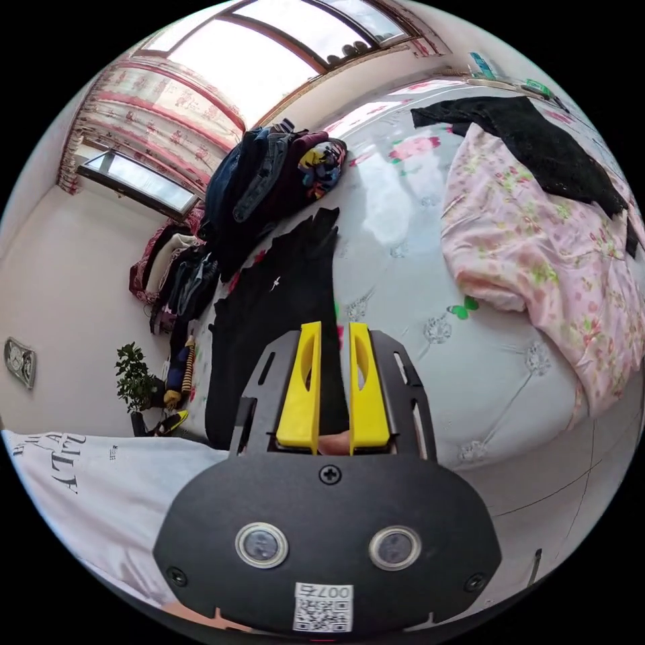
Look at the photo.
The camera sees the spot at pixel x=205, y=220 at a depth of 26 inches.
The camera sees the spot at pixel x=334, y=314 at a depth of 12 inches.
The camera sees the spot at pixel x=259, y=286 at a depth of 21 inches.
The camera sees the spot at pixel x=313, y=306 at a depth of 13 inches.
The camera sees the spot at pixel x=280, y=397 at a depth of 3 inches.
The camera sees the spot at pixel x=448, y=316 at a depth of 7 inches.
